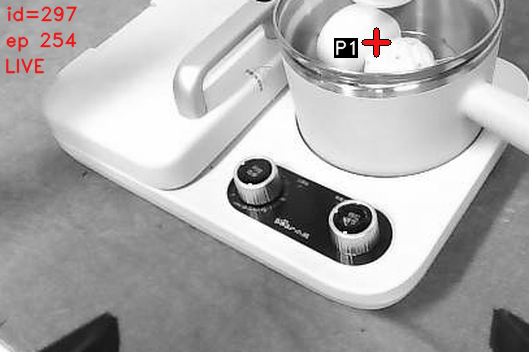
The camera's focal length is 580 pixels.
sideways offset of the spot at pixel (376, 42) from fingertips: 5.2 cm right
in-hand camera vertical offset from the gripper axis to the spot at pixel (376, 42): 1.8 cm up
